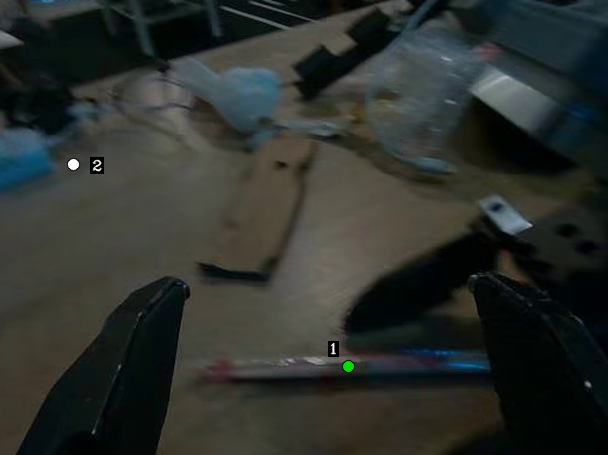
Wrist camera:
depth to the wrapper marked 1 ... 210 mm
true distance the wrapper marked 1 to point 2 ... 300 mm
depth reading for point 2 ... 396 mm
